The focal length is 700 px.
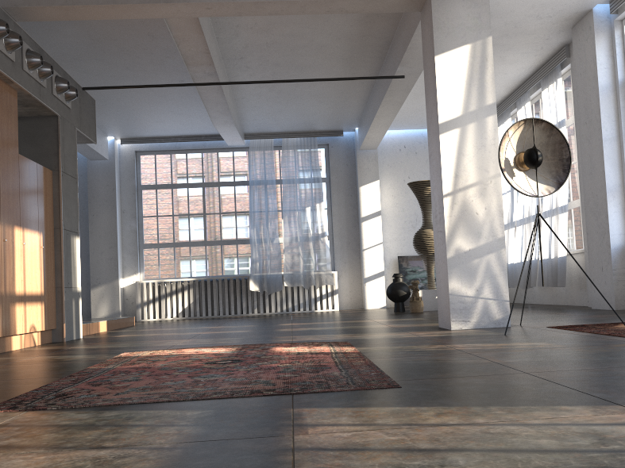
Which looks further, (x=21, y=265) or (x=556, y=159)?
(x=21, y=265)

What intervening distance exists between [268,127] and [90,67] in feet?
16.0

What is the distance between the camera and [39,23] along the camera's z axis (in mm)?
8985

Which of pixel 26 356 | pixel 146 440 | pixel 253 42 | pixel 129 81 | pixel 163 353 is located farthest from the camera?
pixel 129 81

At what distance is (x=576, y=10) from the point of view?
924cm

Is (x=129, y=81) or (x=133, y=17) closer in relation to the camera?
(x=133, y=17)

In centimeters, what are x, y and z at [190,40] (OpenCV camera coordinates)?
(-144, -230, 844)

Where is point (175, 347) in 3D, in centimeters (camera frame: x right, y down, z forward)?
(-122, 102, 631)

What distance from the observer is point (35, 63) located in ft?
24.9

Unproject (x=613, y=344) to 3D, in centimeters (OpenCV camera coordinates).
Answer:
(192, 71, 441)

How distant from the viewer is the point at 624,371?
3134 mm

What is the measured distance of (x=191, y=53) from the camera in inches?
350

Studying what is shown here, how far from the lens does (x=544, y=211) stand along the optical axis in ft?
38.1

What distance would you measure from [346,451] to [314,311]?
526 inches

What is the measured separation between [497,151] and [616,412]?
494 cm

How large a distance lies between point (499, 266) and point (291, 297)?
883cm

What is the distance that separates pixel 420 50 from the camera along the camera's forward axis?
29.7 feet

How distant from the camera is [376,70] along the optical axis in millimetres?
11416

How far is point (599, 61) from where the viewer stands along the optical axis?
913cm

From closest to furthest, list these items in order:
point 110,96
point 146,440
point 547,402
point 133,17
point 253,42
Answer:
point 146,440
point 547,402
point 133,17
point 253,42
point 110,96

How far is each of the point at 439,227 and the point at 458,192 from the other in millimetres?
429

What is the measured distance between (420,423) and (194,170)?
13968mm
